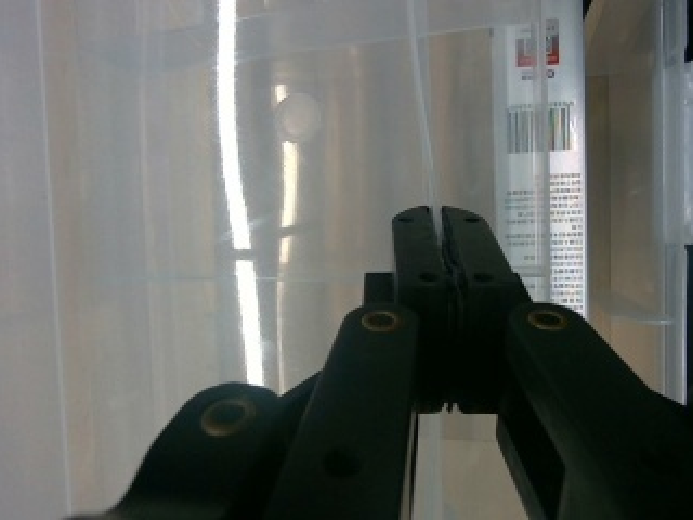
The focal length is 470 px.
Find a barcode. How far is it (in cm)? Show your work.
Pixel: (525, 135)
Edge pixels: (508, 130), (571, 125)
Size in the image = sqrt((571 - 508)^2 + (130 - 125)^2) = 63 px
Actual size: about 2.4 cm
Depth = focal length * actual size / size in the image = 470 * 2.4 / 63 = 17.9 cm
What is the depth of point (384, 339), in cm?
7.4
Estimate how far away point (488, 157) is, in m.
0.19
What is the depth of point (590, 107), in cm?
26.2
